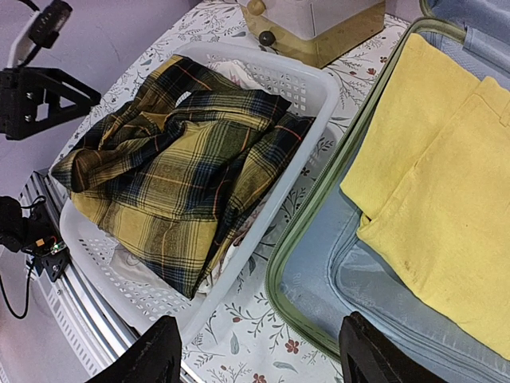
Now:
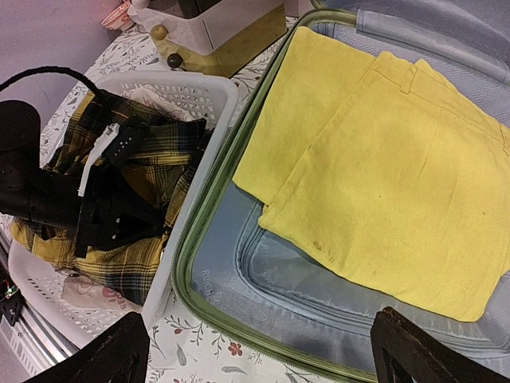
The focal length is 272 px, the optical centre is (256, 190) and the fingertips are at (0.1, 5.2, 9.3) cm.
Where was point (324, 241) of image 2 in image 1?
[413, 262]
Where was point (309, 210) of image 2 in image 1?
[407, 229]
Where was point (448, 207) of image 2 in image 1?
out of view
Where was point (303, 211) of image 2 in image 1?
[402, 230]
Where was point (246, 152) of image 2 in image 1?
[357, 159]
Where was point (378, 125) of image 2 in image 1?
[476, 153]
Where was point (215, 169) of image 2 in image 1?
[325, 171]
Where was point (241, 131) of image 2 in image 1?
[353, 135]
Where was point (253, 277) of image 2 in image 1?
[339, 285]
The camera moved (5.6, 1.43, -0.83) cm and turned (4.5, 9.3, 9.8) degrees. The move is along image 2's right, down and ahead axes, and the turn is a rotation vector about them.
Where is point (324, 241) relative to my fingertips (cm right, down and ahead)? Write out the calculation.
Match in image 1: (413, 262)
Lens distortion: too large to triangulate
Depth ≈ 23.7 cm
Right of the camera ≈ 6.1 cm
Down from the camera ≈ 4.6 cm
From the fingertips = (right, down, depth) - fingertips = (6.1, 4.6, 23.7) - (0.1, 5.2, 9.3) = (6.0, -0.6, 14.4) cm
Would the fingertips close on that exact spot? no
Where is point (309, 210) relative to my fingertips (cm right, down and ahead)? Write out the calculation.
Match in image 1: (407, 229)
Lens distortion: too large to triangulate
Depth ≈ 23.7 cm
Right of the camera = (x - centre x) * depth / focal length = (309 - 256) * 23.7 / 272 = 4.6 cm
Down from the camera = (y - centre y) * depth / focal length = (210 - 190) * 23.7 / 272 = 1.7 cm
From the fingertips = (right, down, depth) - fingertips = (4.6, 1.7, 23.7) - (0.1, 5.2, 9.3) = (4.5, -3.5, 14.4) cm
Would the fingertips close on that exact spot? no
